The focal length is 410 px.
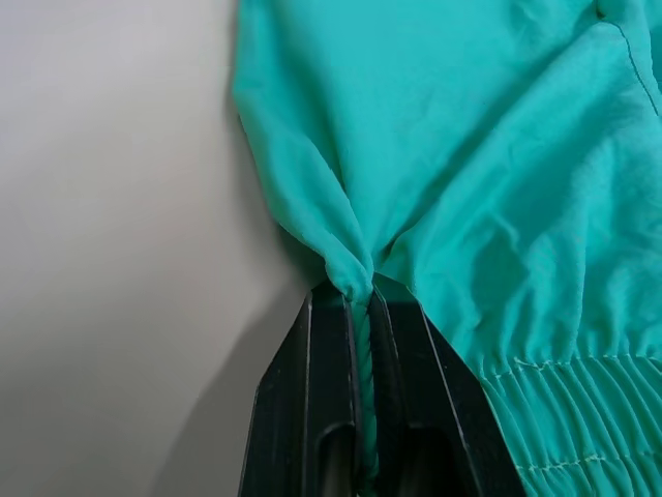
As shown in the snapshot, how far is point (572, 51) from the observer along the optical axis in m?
0.137

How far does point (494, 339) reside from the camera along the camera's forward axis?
10.0 cm

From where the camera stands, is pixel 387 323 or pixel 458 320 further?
pixel 458 320

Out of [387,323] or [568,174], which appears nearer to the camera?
[387,323]

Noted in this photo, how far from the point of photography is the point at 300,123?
0.100m

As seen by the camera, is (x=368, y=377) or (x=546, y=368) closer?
(x=368, y=377)

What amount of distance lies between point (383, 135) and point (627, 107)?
0.089 metres

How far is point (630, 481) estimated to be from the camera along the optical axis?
8.6 cm

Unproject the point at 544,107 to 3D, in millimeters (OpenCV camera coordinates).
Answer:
(66, -42, 128)

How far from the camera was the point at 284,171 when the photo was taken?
91 millimetres

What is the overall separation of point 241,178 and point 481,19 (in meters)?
0.100

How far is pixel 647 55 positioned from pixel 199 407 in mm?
182

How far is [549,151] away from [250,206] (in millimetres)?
91

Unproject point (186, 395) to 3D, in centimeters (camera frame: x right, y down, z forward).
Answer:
(-3.0, 3.1, 8.2)

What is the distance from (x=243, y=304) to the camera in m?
0.093

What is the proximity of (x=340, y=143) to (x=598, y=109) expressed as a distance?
3.73 inches

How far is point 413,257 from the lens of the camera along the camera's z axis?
99 mm

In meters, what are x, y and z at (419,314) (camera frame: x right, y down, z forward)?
(0.015, 0.013, 0.073)

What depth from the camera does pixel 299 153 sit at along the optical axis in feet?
0.306

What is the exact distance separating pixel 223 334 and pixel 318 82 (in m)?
0.064

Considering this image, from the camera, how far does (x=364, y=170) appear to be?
100mm
